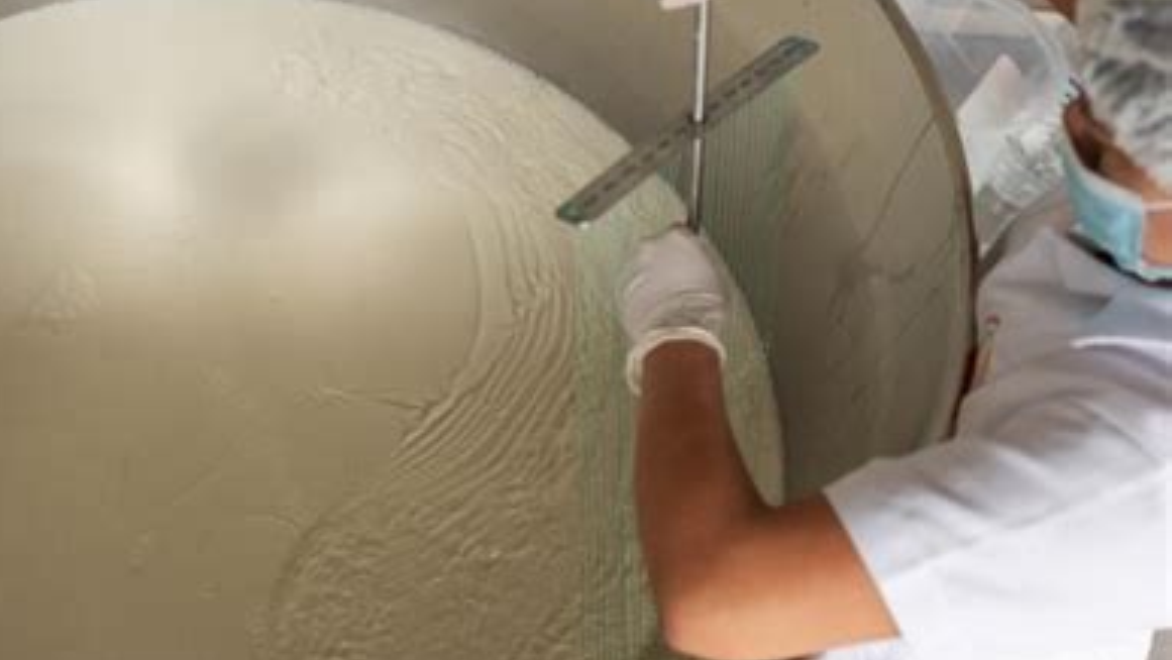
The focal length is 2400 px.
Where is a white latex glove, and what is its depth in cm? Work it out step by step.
Location: (673, 298)
Edges: (637, 392), (691, 231)
Size in pixels = sqrt((691 - 637)^2 + (392 - 231)^2) = 170 px
True size ≈ 13.5 cm
Depth = focal length * true size / size in pixels = 2400 * 13.5 / 170 = 190.6 cm
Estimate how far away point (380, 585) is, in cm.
212.1
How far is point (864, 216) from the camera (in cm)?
218.3
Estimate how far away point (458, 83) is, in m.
2.529
